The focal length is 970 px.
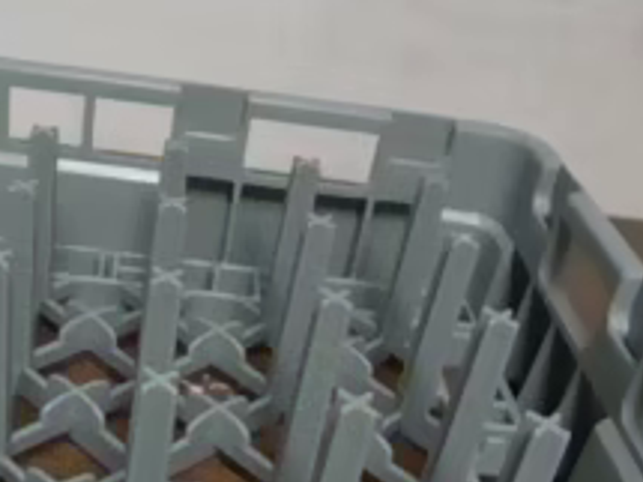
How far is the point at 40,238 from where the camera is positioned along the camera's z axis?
0.417m

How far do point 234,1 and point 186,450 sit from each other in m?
0.313

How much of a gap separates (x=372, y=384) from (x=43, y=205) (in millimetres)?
161

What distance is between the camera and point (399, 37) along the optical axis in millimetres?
598

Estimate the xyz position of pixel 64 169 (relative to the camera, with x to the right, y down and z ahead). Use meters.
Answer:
(-0.120, -0.033, 0.441)

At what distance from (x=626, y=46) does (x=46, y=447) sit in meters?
0.437

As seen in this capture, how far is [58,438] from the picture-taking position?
34.5 centimetres

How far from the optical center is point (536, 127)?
63.5cm

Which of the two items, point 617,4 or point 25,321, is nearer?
point 25,321

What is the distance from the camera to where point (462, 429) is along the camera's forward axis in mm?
338

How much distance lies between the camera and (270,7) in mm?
579

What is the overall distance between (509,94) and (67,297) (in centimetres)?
31.9

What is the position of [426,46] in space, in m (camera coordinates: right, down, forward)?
(0.059, -0.114, 0.603)

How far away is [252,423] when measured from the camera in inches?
14.70

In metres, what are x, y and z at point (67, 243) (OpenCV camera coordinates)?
(-0.121, 0.001, 0.451)

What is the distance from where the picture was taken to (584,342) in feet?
1.216

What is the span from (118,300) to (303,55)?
0.226m

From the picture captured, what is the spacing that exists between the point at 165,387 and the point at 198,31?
370 mm

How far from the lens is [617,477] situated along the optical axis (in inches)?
12.78
